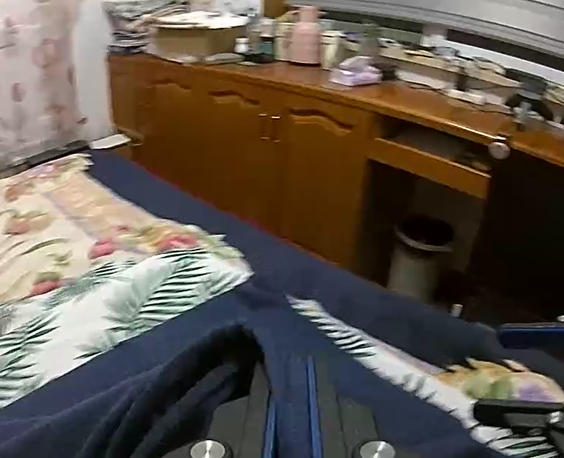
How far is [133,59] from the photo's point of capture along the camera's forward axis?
1.87 m

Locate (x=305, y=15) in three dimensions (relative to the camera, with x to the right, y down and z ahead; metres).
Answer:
(0.089, -0.839, 1.602)

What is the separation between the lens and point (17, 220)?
992 mm

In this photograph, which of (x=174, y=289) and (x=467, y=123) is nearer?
(x=174, y=289)

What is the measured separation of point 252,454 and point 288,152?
147.9cm

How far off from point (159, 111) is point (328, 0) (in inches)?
34.37

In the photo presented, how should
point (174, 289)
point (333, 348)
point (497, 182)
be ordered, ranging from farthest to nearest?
1. point (497, 182)
2. point (174, 289)
3. point (333, 348)

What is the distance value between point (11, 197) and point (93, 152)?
385mm

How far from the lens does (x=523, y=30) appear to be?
4.131 feet

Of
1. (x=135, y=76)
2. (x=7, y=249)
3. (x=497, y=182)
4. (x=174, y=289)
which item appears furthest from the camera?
(x=135, y=76)

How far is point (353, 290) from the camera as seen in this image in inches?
32.97

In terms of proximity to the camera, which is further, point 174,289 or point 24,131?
point 24,131

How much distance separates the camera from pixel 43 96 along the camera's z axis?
1773 millimetres

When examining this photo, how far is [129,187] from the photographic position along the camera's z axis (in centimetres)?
118.6

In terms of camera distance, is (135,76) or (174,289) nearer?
(174,289)

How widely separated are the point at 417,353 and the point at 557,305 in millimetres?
371

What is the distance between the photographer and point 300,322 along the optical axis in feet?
1.09

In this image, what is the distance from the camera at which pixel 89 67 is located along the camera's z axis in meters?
1.96

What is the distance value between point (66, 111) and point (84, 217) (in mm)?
1153

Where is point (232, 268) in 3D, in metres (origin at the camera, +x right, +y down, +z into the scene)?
(-0.049, 0.039, 0.446)

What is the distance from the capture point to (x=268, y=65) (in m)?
1.66

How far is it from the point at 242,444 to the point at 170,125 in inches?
75.20

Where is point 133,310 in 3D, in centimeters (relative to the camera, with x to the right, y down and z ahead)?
(-13.3, 7.1, 37.7)
